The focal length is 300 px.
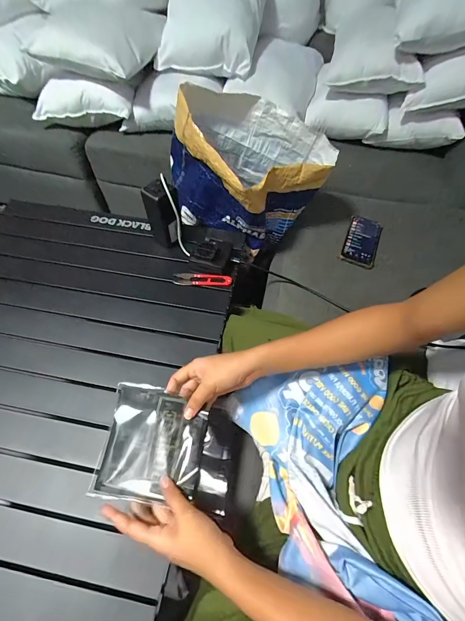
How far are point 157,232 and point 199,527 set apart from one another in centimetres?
55.1

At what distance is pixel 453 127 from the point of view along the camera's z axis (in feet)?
2.823

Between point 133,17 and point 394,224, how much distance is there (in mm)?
1062

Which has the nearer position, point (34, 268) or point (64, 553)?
point (64, 553)

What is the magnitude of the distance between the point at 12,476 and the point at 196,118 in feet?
2.468

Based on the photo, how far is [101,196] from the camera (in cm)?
118.3

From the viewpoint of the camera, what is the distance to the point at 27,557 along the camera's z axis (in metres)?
0.373

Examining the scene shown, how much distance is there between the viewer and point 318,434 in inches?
16.37

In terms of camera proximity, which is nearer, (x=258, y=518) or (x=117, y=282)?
(x=258, y=518)

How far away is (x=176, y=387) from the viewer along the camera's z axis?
0.431 m

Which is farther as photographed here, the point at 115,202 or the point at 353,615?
the point at 115,202

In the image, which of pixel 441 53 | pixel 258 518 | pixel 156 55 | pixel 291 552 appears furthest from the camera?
pixel 156 55

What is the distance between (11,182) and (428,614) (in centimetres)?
161.6

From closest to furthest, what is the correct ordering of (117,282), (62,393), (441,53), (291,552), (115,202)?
1. (291,552)
2. (62,393)
3. (117,282)
4. (441,53)
5. (115,202)

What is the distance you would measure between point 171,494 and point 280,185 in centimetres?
56.8

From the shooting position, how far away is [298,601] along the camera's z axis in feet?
0.939

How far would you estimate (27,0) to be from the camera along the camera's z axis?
1019mm

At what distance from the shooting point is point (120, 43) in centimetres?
80.9

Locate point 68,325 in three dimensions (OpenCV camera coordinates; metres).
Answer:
(-0.304, 0.027, 0.548)

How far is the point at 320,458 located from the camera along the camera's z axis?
420mm

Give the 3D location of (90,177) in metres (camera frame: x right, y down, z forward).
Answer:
(-0.532, -0.500, 1.112)

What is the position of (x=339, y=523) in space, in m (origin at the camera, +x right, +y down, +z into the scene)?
(0.132, 0.264, 0.368)

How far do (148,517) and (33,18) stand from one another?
1569 millimetres
